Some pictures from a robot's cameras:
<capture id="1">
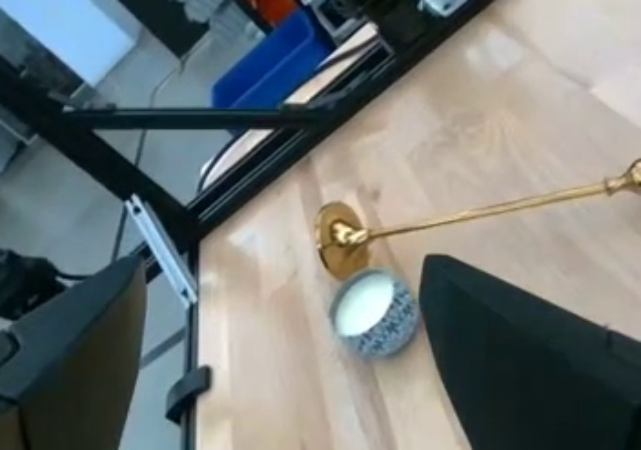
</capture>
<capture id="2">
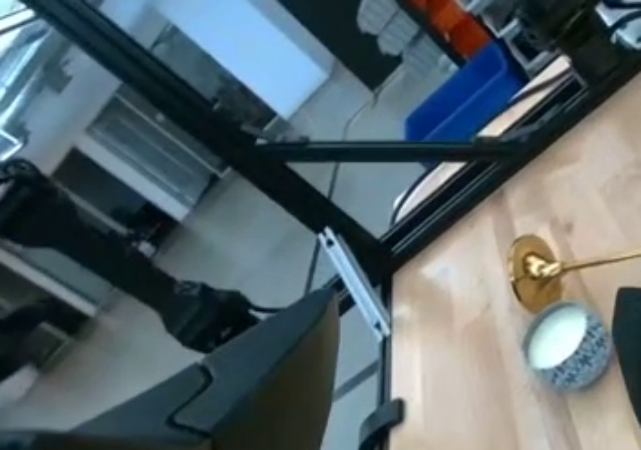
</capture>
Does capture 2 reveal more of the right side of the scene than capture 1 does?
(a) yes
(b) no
b
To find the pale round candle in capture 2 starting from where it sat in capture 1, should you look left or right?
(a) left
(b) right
b
